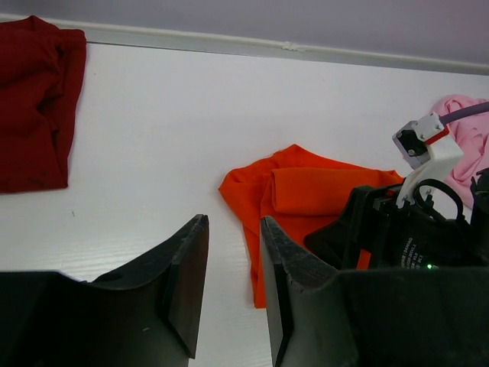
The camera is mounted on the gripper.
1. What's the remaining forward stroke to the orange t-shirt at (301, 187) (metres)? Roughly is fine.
Approximately 0.15 metres
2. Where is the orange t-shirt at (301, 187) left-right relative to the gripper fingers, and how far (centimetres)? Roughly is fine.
7 centimetres right
